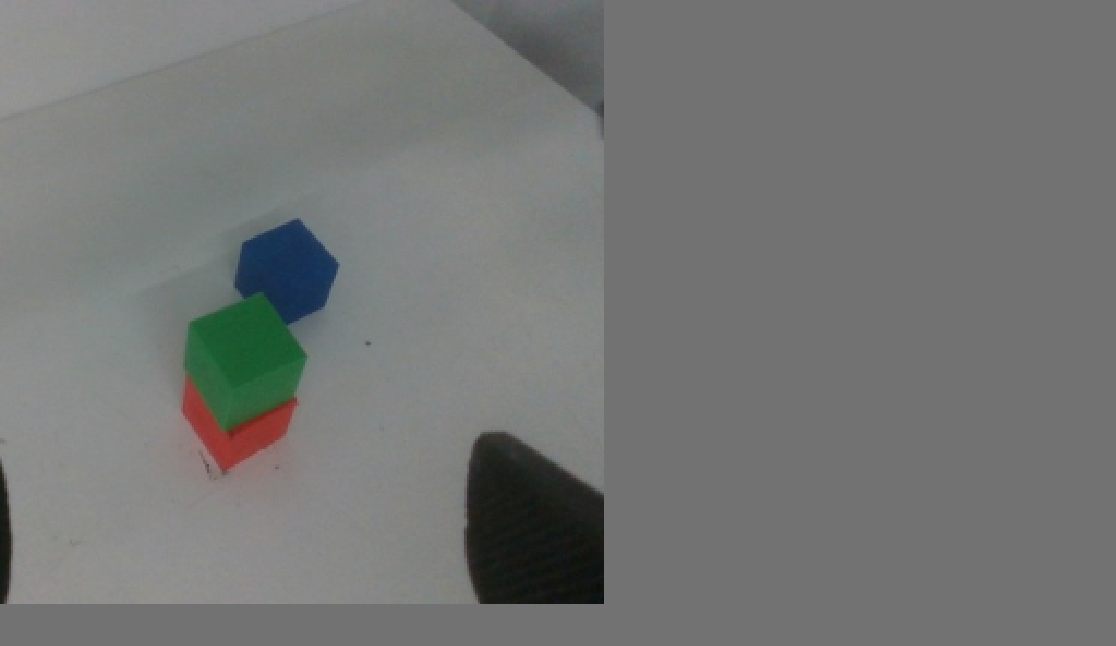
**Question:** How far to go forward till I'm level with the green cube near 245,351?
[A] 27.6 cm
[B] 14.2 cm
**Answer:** A

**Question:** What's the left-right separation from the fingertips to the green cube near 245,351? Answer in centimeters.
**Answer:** Right: 1.4 cm

